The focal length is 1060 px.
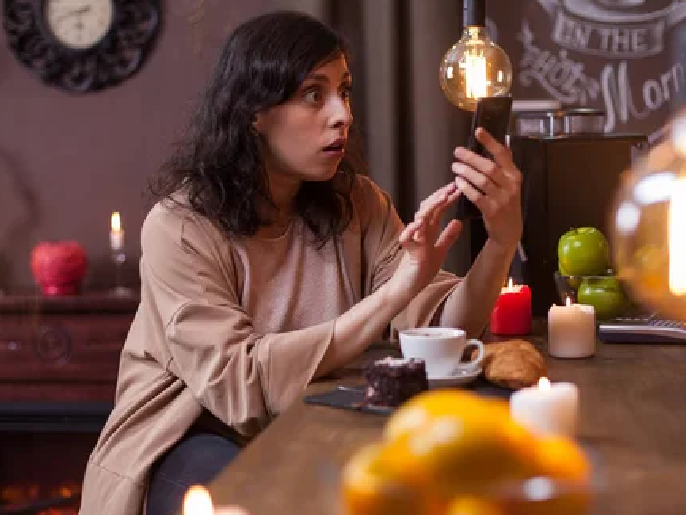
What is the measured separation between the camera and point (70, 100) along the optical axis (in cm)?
365

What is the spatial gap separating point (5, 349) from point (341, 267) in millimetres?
1462

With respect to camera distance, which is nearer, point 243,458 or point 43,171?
point 243,458

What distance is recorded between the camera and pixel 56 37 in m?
3.60

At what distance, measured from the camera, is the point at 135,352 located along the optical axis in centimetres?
201

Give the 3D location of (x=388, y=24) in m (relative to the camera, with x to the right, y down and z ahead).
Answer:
(0.14, -0.72, 3.25)

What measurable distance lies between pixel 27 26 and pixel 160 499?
2.29m

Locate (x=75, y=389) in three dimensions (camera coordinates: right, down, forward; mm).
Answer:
(-814, 400, 3225)

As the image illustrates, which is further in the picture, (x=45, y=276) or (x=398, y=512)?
(x=45, y=276)

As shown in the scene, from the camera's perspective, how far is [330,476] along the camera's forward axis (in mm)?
733

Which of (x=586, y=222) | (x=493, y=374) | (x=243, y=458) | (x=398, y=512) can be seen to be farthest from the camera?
(x=586, y=222)

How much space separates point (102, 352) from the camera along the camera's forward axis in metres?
3.19

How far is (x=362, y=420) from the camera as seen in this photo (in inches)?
55.8

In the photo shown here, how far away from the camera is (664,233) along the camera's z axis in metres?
1.15

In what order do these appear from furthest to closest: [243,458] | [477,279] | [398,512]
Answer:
[477,279] > [243,458] > [398,512]

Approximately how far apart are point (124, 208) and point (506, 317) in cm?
190

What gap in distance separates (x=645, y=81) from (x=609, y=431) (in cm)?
226

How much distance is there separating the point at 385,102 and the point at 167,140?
0.81 meters

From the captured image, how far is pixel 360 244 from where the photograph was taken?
2271 millimetres

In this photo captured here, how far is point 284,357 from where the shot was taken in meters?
1.72

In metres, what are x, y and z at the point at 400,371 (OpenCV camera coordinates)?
(0.08, 0.16, 1.45)

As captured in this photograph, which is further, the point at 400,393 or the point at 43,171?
the point at 43,171

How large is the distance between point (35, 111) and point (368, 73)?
120 centimetres
